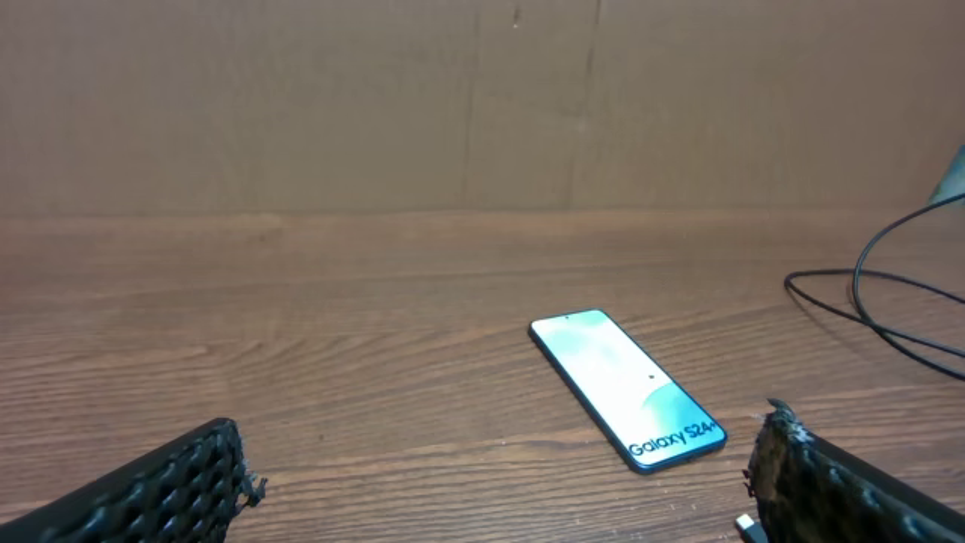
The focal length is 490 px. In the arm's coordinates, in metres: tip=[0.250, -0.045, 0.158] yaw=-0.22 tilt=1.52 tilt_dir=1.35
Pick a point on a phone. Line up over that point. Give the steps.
Phone: pixel (661, 430)
Spot straight below the gripper: below the picture
Offset right in the picture: about 0.132 m
Offset up in the picture: about 0.165 m
Picture right, in the arm's axes = (cos(yaw), sin(yaw)) = (cos(-0.22), sin(-0.22)) = (0.976, -0.218)
Picture up, in the arm's axes = (-sin(yaw), cos(yaw)) = (0.218, 0.976)
Move = offset right * picture right + offset up * picture up = 0.132 * (0.976, -0.218) + 0.165 * (0.218, 0.976) = (0.165, 0.132) m
Target = tip + move = (0.250, -0.045) + (0.165, 0.132) = (0.415, 0.087) m
Length of the move = sqrt(0.165^2 + 0.132^2) = 0.211 m
Already lined up (within 0.02 m)? 0.211 >= 0.02, so no
